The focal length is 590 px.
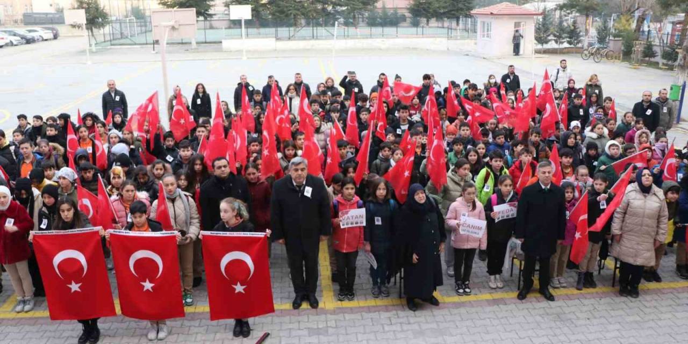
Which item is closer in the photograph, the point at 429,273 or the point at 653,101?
the point at 429,273

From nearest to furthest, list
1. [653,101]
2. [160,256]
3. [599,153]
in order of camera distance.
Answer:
[160,256] → [599,153] → [653,101]

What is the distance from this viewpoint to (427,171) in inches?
320

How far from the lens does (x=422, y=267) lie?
6.49 meters

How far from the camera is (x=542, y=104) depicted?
40.7 ft

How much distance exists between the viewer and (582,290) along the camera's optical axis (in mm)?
7160

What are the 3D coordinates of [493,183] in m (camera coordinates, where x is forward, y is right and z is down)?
(7.74, 1.97, 0.15)

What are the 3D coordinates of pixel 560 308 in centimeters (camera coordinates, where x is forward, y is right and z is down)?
(670, 247, 155)

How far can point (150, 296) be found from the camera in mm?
5957

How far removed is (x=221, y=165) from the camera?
681cm

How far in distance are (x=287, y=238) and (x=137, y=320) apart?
1882mm

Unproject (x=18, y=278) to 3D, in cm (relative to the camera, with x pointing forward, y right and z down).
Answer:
(675, -374, 122)

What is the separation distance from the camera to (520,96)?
42.4 ft

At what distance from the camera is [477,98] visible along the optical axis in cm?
1418

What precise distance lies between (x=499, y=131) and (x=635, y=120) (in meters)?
3.34

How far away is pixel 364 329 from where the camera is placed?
626 cm

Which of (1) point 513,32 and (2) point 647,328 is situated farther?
(1) point 513,32

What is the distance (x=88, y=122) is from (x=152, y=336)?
19.7 feet

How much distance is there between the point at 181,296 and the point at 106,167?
155 inches

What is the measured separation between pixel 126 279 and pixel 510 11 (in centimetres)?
3742

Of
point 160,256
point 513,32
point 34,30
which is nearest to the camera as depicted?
point 160,256

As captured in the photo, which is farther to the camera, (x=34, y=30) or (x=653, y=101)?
(x=34, y=30)

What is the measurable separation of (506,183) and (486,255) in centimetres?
161
